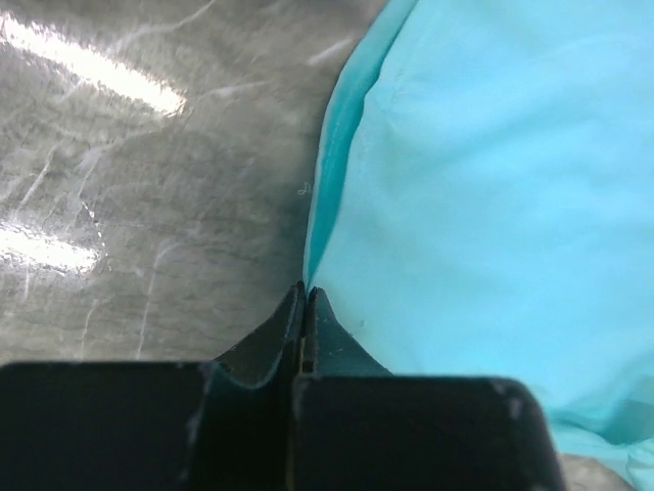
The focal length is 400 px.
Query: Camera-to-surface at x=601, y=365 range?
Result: 0.307 m
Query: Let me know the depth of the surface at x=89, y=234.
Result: 0.165 m
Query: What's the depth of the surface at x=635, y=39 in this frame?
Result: 0.243 m
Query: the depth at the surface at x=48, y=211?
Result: 0.158 m
